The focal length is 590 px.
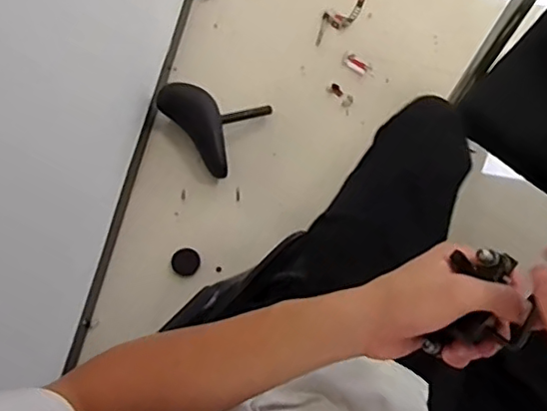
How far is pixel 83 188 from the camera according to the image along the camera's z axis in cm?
108.4

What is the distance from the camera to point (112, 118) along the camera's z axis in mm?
1081

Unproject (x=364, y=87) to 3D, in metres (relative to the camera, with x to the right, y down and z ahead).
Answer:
(0.209, -0.270, 1.340)

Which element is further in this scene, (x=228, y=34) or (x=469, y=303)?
(x=228, y=34)

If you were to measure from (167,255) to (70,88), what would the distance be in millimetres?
371

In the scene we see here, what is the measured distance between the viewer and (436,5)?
1.462m

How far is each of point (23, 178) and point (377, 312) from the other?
83.0 centimetres

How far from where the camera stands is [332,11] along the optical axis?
1429 millimetres

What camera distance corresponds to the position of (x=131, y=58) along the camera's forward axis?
1068 millimetres

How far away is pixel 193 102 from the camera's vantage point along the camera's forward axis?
1.171 meters

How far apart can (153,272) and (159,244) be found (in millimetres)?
58

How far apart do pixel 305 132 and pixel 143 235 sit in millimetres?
412

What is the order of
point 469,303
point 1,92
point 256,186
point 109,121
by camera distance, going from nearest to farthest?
point 469,303 → point 1,92 → point 109,121 → point 256,186

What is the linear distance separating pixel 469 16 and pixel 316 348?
1.268 meters

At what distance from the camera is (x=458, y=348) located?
404 millimetres

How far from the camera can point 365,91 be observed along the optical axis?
133.3cm

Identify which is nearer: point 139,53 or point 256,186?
point 139,53

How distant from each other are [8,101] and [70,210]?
0.228 meters

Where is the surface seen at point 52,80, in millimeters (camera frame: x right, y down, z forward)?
(-372, -211, 986)

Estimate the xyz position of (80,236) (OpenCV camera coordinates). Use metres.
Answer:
(-0.362, 0.059, 1.100)

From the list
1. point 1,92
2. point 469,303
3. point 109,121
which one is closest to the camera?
point 469,303

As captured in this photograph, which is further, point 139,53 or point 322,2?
point 322,2

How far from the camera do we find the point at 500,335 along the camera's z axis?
0.403 meters
